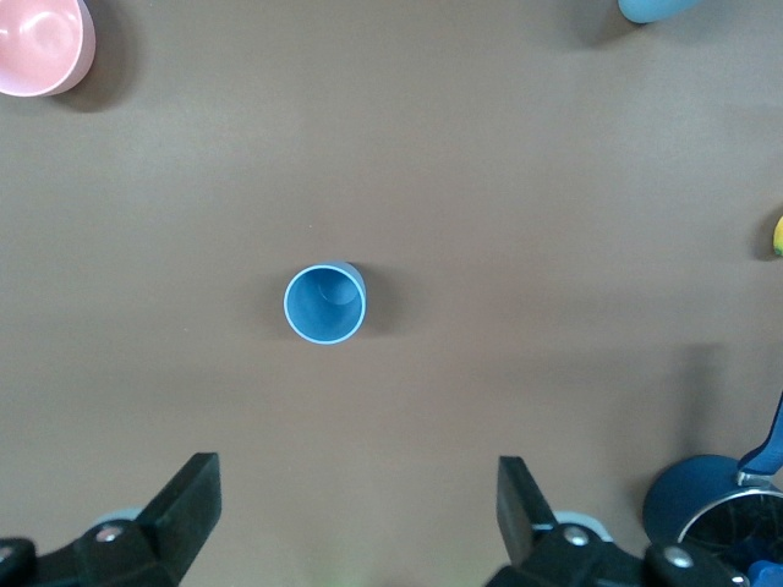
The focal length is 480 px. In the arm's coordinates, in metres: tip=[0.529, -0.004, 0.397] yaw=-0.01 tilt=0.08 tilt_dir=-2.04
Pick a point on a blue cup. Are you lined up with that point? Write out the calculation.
Blue cup: at (324, 302)
Going straight down, the gripper lands at: (393, 283)
Error right in the image ≈ -0.078 m
Error up in the image ≈ -0.018 m
Image right, in the arm's axes = (cos(yaw), sin(yaw)) = (cos(-0.01), sin(-0.01)) = (1.000, -0.010)
Image up, in the arm's axes = (-sin(yaw), cos(yaw)) = (0.010, 1.000)
Move = error right * image right + error up * image up = -0.078 * (1.000, -0.010) + (-0.018) * (0.010, 1.000) = (-0.078, -0.017) m
New position = tip + move = (0.529, -0.004) + (-0.078, -0.017) = (0.451, -0.021) m
Length of the move = sqrt((-0.078)^2 + (-0.017)^2) = 0.080 m
Lined up (within 0.02 m)? 0.080 >= 0.02, so no
